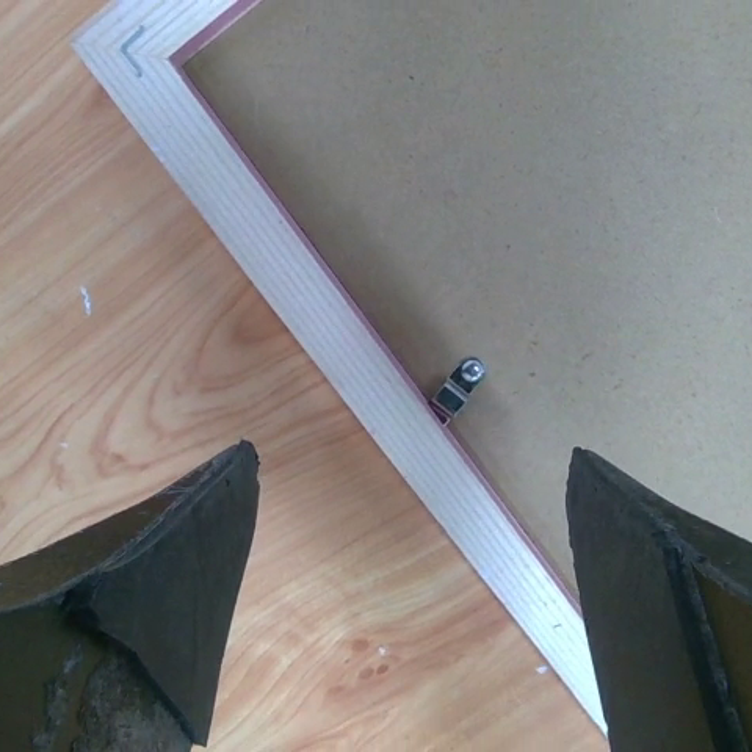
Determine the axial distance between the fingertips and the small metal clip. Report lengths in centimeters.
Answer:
That'd be 2.9 centimetres.
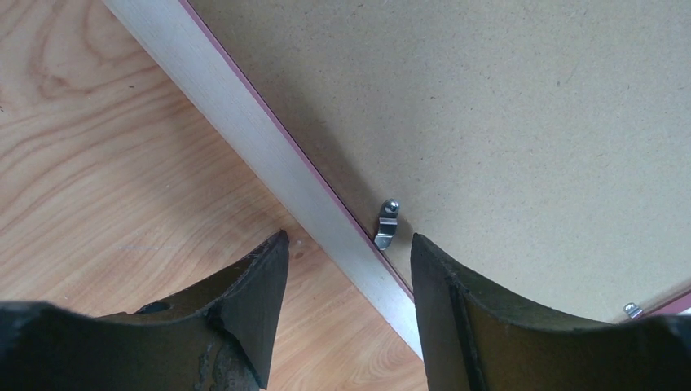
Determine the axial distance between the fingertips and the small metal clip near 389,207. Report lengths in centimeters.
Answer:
That'd be 0.9 centimetres.
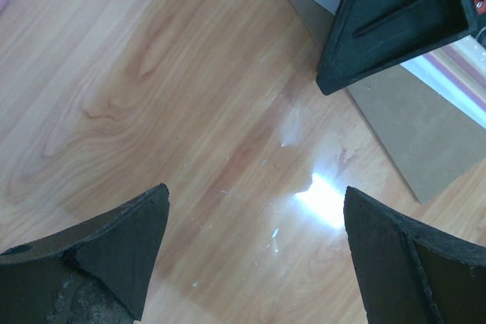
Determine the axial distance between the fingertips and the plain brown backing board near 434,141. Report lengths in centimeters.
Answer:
That'd be 7.8 centimetres.
